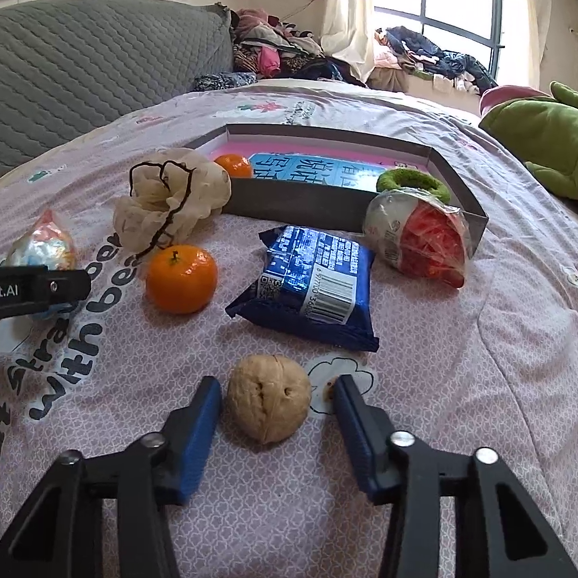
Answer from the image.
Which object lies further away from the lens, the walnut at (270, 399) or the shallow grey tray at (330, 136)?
That's the shallow grey tray.
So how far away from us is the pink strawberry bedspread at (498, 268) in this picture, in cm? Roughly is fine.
That's 18 cm.
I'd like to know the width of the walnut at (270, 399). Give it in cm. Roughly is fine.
Best guess: 3 cm.
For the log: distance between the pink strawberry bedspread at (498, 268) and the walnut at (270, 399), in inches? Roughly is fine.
It comes to 8 in.
